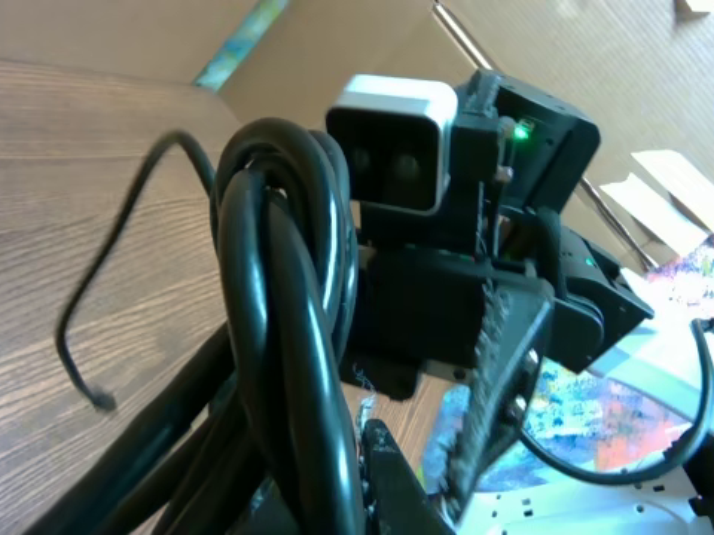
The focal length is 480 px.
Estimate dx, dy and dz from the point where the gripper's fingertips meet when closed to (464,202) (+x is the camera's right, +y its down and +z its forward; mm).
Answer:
(43, -59, 92)

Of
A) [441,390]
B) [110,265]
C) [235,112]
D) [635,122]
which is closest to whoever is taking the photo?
[110,265]

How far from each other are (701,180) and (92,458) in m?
0.913

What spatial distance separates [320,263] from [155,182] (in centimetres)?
69.5

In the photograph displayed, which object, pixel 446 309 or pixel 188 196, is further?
pixel 188 196

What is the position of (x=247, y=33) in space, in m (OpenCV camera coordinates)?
(-0.215, -0.462, 0.950)

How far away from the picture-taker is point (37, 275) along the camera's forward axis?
47.6 centimetres

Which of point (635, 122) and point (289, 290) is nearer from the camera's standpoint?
point (289, 290)

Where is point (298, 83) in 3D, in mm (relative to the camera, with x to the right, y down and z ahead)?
(-116, -365, 960)

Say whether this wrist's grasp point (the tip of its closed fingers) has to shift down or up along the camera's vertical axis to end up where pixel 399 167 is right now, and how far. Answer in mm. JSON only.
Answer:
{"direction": "up", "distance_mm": 70}

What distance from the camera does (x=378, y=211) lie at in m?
0.200

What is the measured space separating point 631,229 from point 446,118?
798 mm

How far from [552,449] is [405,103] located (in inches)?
39.74

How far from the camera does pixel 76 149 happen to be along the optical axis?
0.620 metres

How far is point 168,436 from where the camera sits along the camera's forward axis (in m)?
0.080

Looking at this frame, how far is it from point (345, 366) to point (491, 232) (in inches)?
3.44

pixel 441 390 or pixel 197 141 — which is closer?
pixel 197 141

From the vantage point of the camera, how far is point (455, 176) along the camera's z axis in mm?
179

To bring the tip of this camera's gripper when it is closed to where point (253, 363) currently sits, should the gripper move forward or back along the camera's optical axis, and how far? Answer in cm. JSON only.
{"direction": "back", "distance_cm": 3.0}

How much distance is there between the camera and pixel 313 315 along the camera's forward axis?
0.217ft

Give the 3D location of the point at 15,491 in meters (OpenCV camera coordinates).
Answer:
(-0.256, 0.168, 0.359)

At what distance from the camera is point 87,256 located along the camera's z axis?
53.3cm

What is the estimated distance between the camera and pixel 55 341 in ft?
1.479

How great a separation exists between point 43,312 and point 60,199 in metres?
0.158

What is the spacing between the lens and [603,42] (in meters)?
0.768

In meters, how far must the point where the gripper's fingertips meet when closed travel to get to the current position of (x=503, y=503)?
0.397

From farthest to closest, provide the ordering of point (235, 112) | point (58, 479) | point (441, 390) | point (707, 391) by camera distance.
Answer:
point (235, 112) > point (441, 390) > point (58, 479) > point (707, 391)
